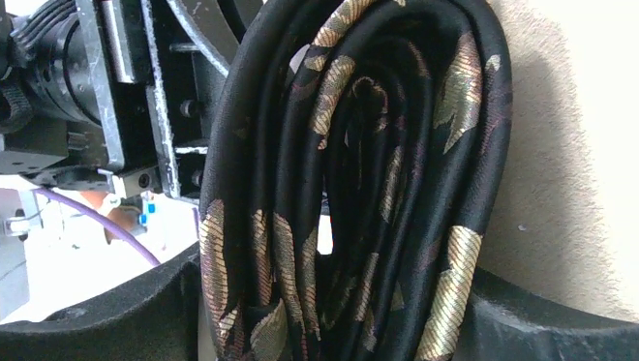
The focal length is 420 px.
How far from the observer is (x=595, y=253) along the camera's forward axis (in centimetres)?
9.3

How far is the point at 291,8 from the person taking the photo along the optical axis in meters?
0.089

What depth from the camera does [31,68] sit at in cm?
19.8

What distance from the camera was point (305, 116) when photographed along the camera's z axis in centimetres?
9.1

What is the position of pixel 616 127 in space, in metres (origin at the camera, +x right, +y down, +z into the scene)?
(0.062, -0.011, 0.088)

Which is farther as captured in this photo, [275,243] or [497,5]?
[497,5]

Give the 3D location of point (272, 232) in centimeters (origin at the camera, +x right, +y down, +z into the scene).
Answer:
(-1.0, 1.1, 9.0)

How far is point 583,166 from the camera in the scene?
94 millimetres

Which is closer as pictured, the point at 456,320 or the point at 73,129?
the point at 456,320

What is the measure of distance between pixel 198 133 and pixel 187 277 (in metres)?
0.089

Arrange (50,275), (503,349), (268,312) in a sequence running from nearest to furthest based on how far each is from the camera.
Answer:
1. (503,349)
2. (268,312)
3. (50,275)

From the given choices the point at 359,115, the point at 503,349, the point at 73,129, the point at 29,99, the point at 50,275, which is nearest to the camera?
the point at 503,349

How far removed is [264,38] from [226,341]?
0.062m

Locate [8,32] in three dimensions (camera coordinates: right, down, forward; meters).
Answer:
(-0.138, -0.066, 0.186)

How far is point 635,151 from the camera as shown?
8.4 cm

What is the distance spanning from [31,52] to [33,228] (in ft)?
3.573

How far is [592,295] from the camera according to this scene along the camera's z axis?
0.311ft

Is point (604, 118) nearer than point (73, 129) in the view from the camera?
Yes

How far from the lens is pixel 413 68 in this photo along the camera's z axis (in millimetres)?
100

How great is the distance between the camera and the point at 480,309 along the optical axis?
7.8 cm

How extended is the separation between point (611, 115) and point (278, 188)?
0.072 m

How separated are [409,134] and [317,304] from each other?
1.89 inches

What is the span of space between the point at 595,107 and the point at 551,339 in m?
0.061
